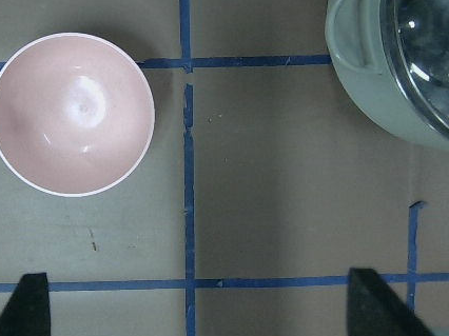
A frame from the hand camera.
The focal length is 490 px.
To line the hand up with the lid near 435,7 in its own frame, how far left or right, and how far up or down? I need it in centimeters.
It's 24.9 centimeters right and 11.9 centimeters up.

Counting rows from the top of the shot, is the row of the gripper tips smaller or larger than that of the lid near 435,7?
The row number is larger for the gripper tips.

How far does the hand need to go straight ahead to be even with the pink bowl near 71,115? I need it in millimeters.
About 343 millimeters along the axis.

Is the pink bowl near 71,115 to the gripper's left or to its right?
I'd say left.

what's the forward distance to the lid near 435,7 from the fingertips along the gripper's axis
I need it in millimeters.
319 millimeters in the pointing direction.

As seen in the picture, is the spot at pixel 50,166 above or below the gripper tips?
The spot at pixel 50,166 appears above the gripper tips in the picture.

